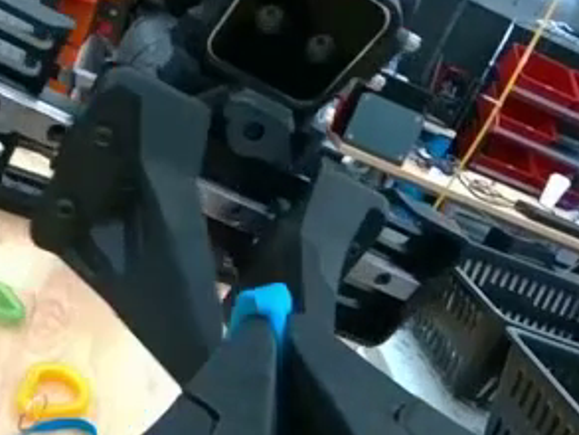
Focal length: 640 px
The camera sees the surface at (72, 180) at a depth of 170 mm.
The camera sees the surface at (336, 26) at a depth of 199 mm.
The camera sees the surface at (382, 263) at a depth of 232 mm.
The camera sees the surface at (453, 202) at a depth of 2325 mm.
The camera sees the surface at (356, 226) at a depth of 198 mm.
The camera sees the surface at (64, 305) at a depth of 493 mm.
